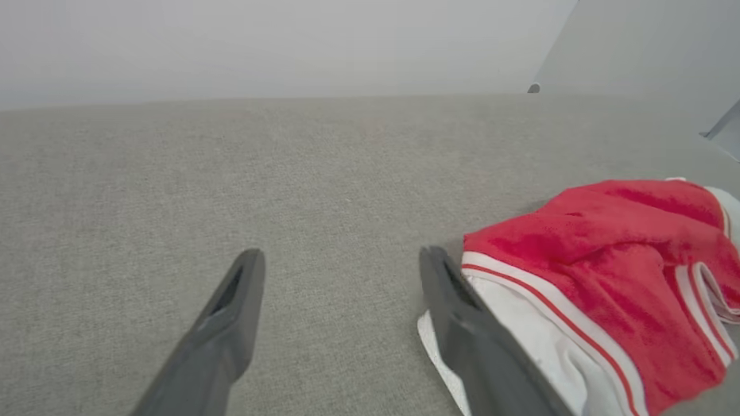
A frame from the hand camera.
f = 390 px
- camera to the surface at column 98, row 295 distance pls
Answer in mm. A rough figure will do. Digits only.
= 227
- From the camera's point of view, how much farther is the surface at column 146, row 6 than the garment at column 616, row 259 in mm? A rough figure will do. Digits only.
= 168
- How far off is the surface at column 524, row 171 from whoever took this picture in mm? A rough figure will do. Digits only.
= 399
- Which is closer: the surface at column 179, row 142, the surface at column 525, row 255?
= surface at column 525, row 255
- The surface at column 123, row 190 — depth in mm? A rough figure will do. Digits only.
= 289
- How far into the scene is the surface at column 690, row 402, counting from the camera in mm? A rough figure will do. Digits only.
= 279
